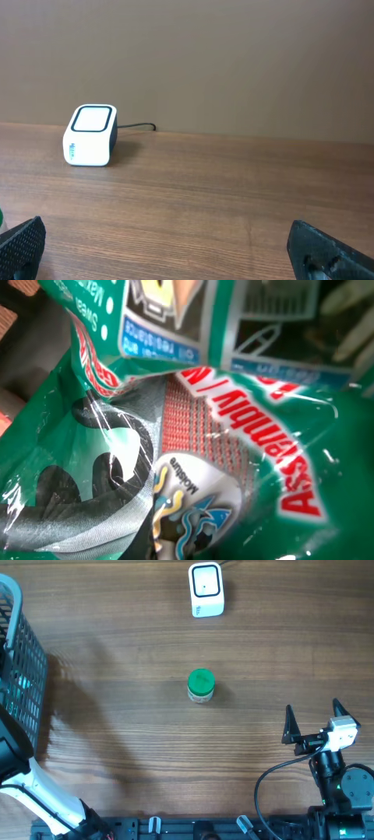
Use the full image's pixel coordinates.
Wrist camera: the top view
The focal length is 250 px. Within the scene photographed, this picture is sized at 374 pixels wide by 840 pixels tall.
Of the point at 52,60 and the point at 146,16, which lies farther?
the point at 52,60

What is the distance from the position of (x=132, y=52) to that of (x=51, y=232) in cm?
41.3

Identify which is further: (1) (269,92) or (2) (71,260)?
(1) (269,92)

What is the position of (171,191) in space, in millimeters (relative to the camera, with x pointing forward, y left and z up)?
(426, 26, -87)

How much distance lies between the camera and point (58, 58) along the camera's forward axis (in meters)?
0.58

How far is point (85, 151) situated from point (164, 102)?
0.776ft

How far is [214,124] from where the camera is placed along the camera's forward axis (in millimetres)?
639

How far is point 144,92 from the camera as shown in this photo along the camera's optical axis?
2.007ft

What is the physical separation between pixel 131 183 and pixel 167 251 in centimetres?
15.7

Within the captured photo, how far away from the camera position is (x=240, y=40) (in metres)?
0.55

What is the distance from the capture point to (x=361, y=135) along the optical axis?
631 mm

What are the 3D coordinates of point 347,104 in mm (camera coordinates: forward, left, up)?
(599, -363, 81)

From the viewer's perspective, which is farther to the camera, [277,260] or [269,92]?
[269,92]

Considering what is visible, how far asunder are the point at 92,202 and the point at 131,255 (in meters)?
0.13

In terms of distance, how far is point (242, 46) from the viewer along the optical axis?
1.820ft

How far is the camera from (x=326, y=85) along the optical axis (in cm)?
58.2

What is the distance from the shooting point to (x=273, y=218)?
38.5cm
